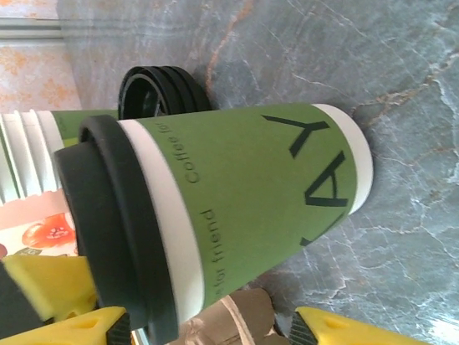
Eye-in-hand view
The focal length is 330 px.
Q: From the camera's own point of view, is the black lid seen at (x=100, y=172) toward its left or right?
A: left
Q: If someone looked at this image through the back of the sheet, on which side of the black lid would they see the cup, right or left?
A: left
